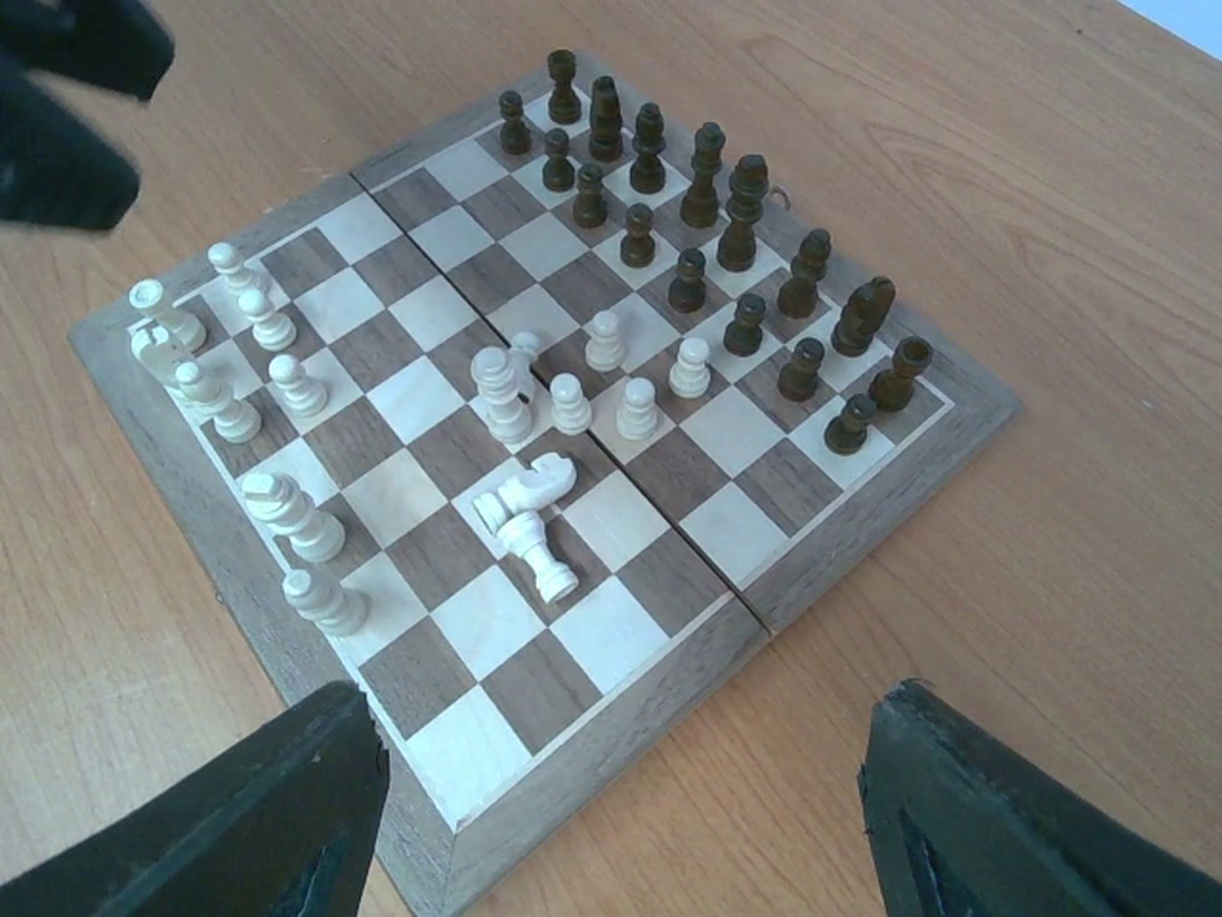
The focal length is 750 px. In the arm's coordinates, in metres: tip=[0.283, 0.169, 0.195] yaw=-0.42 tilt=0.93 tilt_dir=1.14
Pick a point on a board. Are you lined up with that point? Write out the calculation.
Board: at (516, 702)
Going straight down, the gripper lands at: (612, 801)
Error right in the picture ≈ -0.032 m
Error up in the picture ≈ 0.028 m
Picture right, in the arm's axes = (cos(yaw), sin(yaw)) = (cos(-0.42), sin(-0.42)) = (0.913, -0.408)
Picture up, in the arm's axes = (-sin(yaw), cos(yaw)) = (0.408, 0.913)
Move = error right * picture right + error up * picture up = -0.032 * (0.913, -0.408) + 0.028 * (0.408, 0.913) = (-0.018, 0.039) m
New position = tip + move = (0.283, 0.169) + (-0.018, 0.039) = (0.265, 0.208) m
Distance to move = sqrt((-0.018)^2 + 0.039^2) = 0.043 m
Lined up (within 0.02 m)? 0.043 >= 0.02, so no
